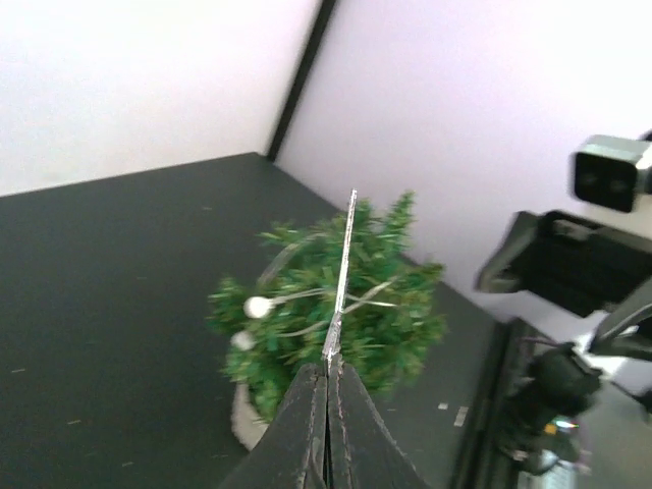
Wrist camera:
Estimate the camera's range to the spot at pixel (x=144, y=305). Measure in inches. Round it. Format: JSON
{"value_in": 20}
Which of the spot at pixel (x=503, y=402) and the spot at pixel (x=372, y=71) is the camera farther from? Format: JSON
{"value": "spot at pixel (x=372, y=71)"}
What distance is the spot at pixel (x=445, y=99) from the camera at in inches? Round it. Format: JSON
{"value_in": 33}
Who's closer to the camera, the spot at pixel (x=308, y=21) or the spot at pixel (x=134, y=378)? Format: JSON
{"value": "spot at pixel (x=134, y=378)"}
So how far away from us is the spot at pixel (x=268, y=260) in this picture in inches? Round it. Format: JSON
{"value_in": 28}
